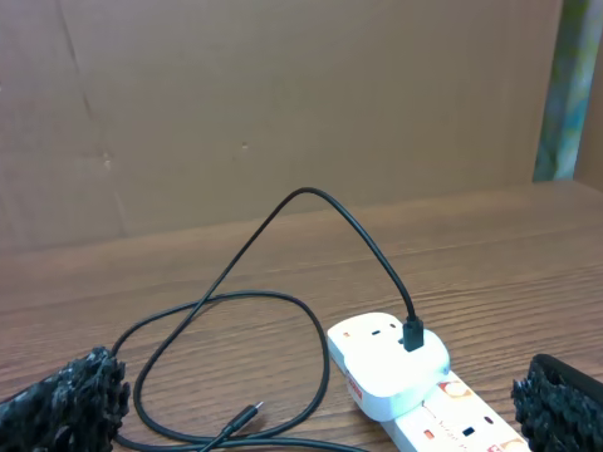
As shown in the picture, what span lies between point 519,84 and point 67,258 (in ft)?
2.351

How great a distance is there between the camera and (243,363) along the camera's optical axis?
0.363 m

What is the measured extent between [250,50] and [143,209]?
0.907 ft

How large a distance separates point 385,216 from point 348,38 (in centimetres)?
25.9

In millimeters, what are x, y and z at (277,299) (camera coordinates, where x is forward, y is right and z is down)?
(445, -25, 80)

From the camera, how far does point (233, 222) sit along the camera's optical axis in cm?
64.1

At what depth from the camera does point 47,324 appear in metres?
0.446

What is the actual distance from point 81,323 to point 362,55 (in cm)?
48.5

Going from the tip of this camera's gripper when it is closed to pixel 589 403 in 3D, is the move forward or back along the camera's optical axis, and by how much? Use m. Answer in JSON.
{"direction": "back", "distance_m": 0.026}

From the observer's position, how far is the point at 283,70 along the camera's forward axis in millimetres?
567

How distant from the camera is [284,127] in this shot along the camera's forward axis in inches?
23.54

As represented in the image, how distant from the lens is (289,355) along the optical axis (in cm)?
36.5

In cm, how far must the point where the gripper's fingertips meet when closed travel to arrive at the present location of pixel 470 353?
29.7

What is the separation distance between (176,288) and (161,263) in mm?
72

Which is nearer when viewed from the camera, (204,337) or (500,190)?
(204,337)

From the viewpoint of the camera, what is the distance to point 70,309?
0.469 m

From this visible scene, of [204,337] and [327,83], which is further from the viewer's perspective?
[327,83]

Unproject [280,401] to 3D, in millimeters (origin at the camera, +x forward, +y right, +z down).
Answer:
(321, -16, 137)

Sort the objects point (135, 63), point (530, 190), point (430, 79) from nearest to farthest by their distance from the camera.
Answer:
point (135, 63) → point (430, 79) → point (530, 190)

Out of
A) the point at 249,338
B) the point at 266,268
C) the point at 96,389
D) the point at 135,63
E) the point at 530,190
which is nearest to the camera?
the point at 96,389

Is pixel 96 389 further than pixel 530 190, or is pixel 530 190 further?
pixel 530 190

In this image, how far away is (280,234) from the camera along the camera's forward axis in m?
0.590

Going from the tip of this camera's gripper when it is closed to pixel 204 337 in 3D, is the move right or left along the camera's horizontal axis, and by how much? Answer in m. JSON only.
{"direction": "left", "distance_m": 0.099}

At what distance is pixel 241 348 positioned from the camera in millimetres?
380

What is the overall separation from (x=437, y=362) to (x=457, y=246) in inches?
10.83

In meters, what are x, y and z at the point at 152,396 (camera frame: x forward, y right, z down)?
(0.339, -0.120, 0.138)

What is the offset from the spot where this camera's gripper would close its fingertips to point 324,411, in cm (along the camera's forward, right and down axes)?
(21.2, 1.2, 10.6)
